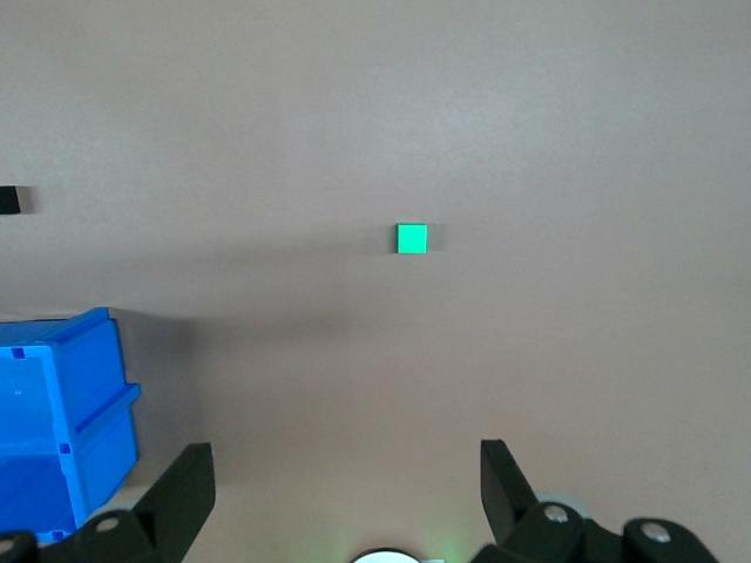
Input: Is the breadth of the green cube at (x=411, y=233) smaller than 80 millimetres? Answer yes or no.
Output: yes
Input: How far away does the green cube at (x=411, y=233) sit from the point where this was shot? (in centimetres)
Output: 55.9 centimetres
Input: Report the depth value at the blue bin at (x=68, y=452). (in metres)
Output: 0.514 metres
